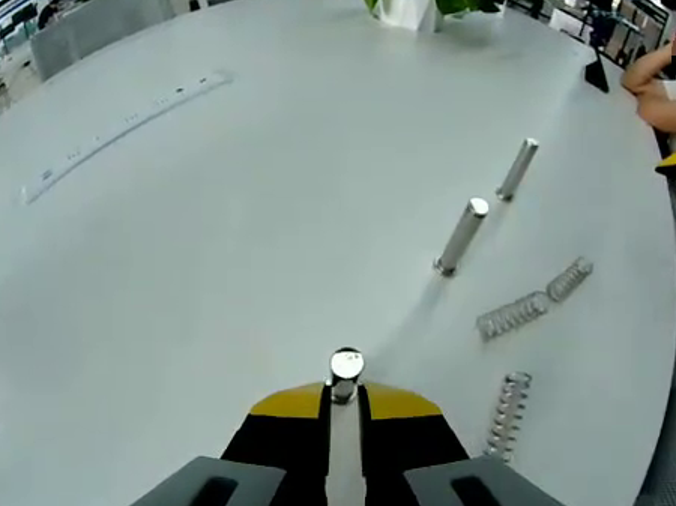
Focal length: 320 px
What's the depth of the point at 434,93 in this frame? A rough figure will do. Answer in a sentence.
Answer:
The distance from the camera to the point at 434,93 is 34 cm.
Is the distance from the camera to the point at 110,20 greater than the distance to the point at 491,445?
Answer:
Yes.
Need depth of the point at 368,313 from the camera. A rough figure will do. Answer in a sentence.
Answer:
Along the camera's viewing axis, the point at 368,313 is 18 cm out.
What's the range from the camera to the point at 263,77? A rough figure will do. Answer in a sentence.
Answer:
The estimated depth of the point at 263,77 from the camera is 35 cm.
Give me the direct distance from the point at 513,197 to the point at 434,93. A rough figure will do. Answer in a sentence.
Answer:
Measured in 3D, the distance from the point at 513,197 to the point at 434,93 is 18 cm.
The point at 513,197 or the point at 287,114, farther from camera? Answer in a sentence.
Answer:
Depth comparison of the point at 513,197 and the point at 287,114: the farther is the point at 287,114.
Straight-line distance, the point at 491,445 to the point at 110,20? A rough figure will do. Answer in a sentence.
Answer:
The straight-line distance between the point at 491,445 and the point at 110,20 is 112 cm.
